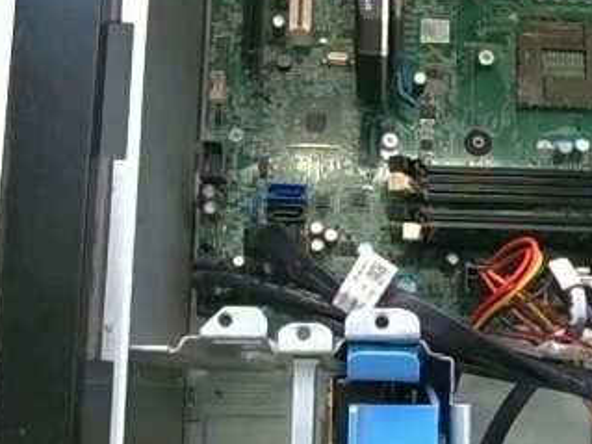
The distance between the camera and the surface at (127, 71) comes out to 18 centimeters.
The actual distance between the surface at (457, 67) and the surface at (127, 71) is close to 19 centimeters.
Relative to the camera, the surface at (377, 8) sits at a depth of 27 centimeters.
Of the surface at (38, 409) and the surface at (457, 67), the one in front from the camera's view is the surface at (38, 409).
When the surface at (270, 32) and the surface at (340, 298) are compared by camera distance, the farther is the surface at (270, 32).
